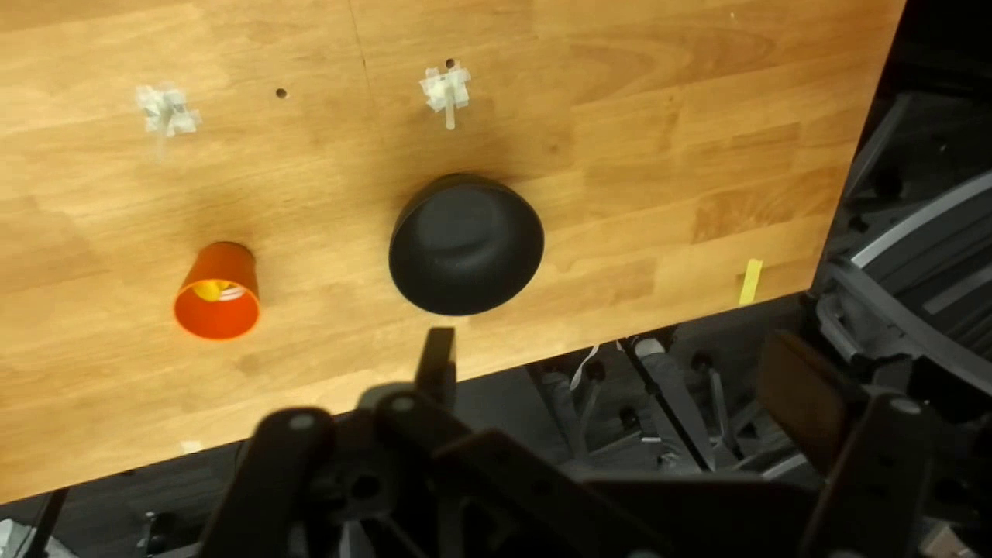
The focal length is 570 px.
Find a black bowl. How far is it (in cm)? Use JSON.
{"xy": [466, 246], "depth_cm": 67.5}
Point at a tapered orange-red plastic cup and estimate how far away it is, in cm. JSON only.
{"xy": [218, 320], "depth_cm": 58.2}
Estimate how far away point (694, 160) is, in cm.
68.9
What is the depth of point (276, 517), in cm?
8.4
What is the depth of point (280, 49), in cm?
50.3
